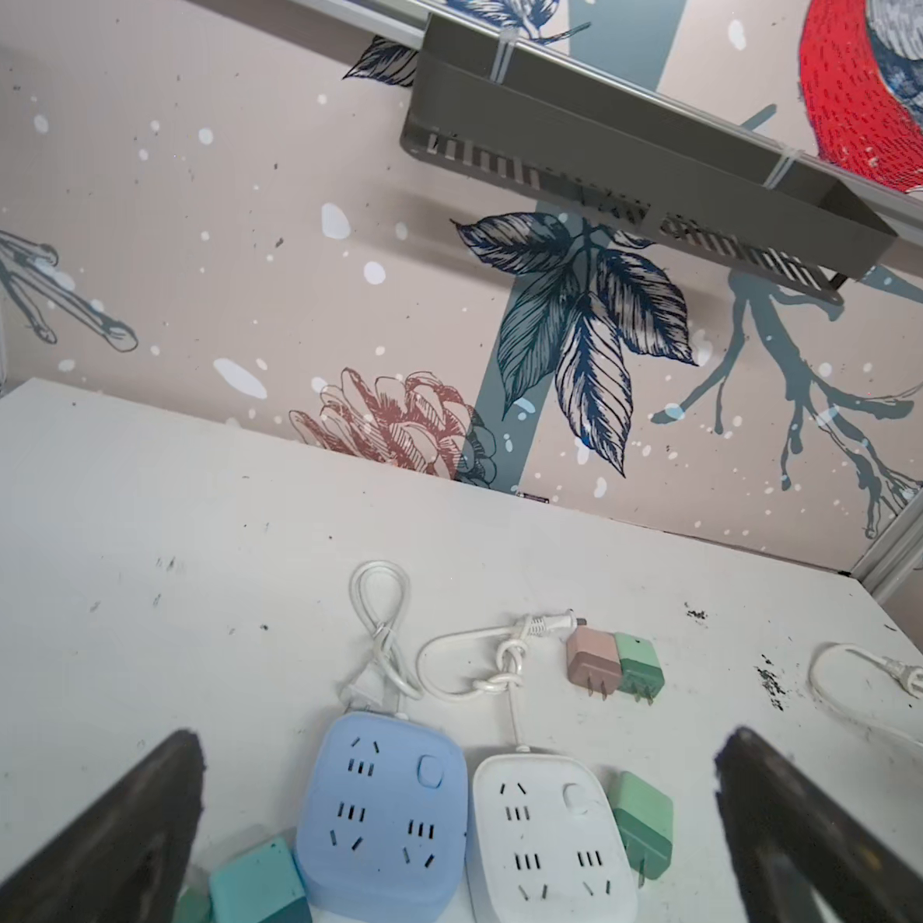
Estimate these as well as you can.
If this photo were printed on thin paper and viewed through the back against a light, would the white power strip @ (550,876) appear to the right or left of the teal plug @ (260,902)? left
To reach the teal plug @ (260,902) starting at the white power strip, which would be the wrong way to move in the image, left or right? right
Which answer, right or left, is the true side of the gripper where the green plug @ (639,805) sits in the camera view? right
